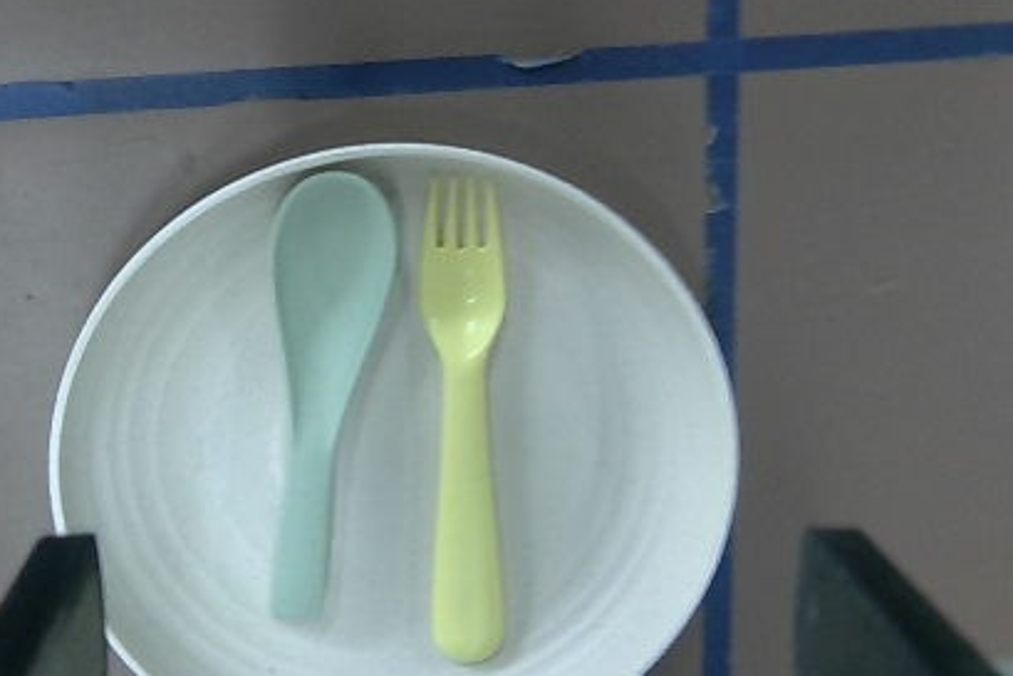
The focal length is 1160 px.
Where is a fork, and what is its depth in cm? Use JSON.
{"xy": [461, 243], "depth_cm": 34.1}
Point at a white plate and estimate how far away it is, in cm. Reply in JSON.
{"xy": [610, 387], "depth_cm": 36.2}
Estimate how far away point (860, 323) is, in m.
0.360
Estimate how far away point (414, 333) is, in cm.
35.4
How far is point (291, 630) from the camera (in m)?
0.374
